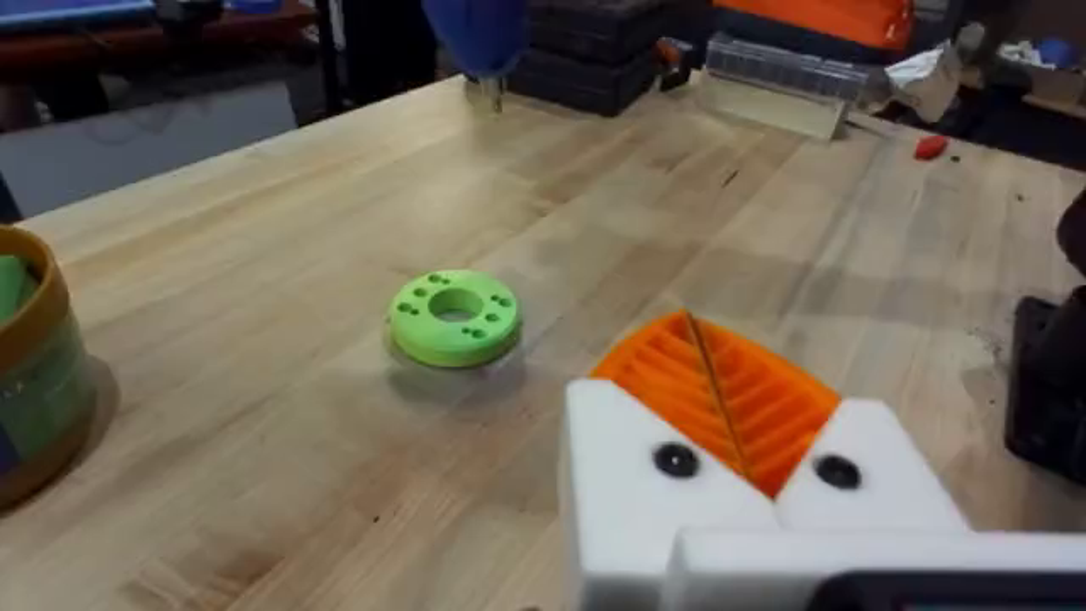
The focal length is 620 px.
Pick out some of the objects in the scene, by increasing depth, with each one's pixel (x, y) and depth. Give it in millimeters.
- orange jar: [46, 384], 294 mm
- black case: [1046, 418], 396 mm
- green plastic ring: [445, 318], 442 mm
- small red object: [927, 148], 761 mm
- clear plastic box: [769, 67], 761 mm
- black case: [584, 87], 776 mm

